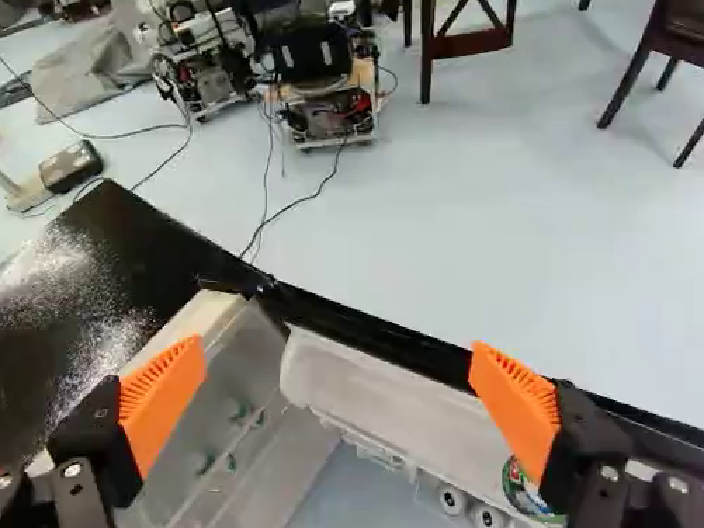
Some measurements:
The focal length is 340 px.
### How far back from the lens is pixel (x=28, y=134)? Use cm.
About 260.0cm from the camera.

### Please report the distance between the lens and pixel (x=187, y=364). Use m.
0.155m or so.

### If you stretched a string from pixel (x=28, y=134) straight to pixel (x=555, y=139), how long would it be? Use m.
Approximately 3.717m.

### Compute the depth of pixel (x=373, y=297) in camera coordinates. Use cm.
It's 126.2cm away.

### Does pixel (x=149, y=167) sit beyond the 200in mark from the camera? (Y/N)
N

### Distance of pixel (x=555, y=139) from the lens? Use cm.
Estimated at 158.4cm.

